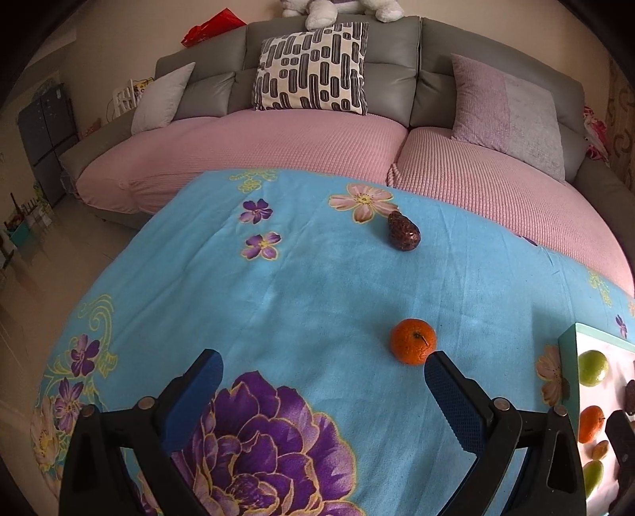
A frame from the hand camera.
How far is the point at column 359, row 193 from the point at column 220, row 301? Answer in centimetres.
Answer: 22.1
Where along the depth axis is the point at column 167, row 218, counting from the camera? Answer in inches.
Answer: 11.2
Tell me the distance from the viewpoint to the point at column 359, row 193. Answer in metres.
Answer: 0.308
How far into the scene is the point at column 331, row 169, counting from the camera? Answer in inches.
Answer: 15.9
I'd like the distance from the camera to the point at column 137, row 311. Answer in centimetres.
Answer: 19.3
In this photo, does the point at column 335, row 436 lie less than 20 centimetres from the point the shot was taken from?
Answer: yes
